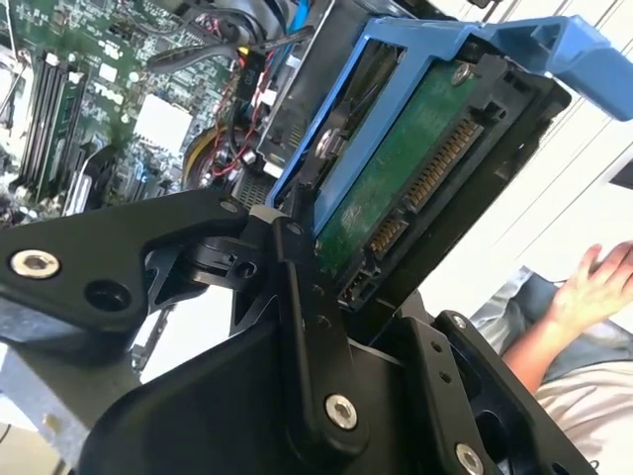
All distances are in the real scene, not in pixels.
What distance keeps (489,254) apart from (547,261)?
205 mm

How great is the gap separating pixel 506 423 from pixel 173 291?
8.8 cm

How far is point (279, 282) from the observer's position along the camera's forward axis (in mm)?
93

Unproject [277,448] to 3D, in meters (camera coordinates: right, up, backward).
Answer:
(-0.006, -0.034, -0.062)

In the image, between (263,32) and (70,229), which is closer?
(70,229)

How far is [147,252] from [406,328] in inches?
2.60

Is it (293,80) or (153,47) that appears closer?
(293,80)

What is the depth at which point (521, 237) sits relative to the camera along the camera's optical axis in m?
0.472

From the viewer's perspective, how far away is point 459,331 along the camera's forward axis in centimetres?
11.3

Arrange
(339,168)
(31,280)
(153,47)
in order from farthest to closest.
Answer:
(153,47), (339,168), (31,280)

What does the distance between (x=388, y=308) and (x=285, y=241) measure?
3.5 cm

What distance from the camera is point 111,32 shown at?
334 mm

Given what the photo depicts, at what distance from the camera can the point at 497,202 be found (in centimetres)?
44.5

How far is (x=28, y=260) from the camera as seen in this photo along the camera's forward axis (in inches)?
2.54

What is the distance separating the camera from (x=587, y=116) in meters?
0.394

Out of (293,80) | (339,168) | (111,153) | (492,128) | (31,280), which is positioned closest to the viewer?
(31,280)

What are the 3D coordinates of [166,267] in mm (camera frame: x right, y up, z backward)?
(-36, -8, -94)

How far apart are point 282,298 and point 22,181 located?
1.414ft

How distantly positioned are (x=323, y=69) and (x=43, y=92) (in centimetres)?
27.9

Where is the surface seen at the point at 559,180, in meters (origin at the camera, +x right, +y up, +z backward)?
(0.272, 0.062, -0.433)

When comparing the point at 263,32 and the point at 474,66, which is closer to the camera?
the point at 474,66

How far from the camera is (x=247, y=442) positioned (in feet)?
0.200

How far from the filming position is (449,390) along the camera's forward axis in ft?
0.276
